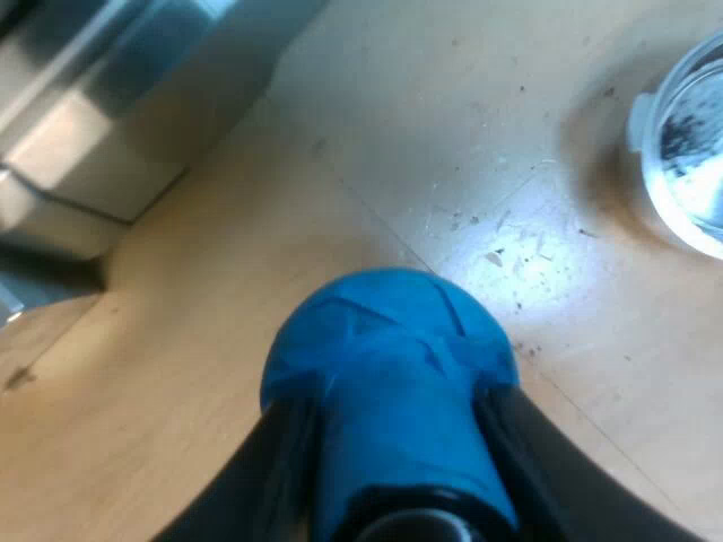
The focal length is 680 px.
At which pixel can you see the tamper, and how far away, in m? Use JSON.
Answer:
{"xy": [384, 339], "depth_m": 0.108}

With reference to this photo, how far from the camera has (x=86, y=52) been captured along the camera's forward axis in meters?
0.144

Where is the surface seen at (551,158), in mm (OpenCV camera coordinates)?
(53, -38, 201)

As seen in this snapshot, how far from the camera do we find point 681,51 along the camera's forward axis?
0.644 feet

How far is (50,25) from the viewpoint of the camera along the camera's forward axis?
0.464 feet

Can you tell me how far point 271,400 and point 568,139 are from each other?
0.130 metres

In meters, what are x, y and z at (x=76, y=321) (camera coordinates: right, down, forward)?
(-0.089, 0.010, 0.208)

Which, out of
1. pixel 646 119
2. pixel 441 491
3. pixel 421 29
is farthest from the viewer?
pixel 421 29

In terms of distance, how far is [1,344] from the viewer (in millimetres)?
170

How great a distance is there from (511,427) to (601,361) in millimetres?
121

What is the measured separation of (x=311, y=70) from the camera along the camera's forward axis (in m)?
0.198

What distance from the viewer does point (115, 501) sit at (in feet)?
0.709

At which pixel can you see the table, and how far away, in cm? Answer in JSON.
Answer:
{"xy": [159, 373], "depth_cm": 21.1}

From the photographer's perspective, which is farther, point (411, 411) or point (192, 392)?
point (192, 392)

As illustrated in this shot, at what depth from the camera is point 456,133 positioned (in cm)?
20.0

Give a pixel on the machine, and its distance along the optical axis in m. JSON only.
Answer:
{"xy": [103, 124], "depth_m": 0.153}

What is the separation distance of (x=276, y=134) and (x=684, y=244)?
0.385 feet

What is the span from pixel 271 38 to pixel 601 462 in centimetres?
15.5

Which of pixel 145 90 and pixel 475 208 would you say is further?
pixel 475 208

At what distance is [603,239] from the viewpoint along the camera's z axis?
20.3 cm
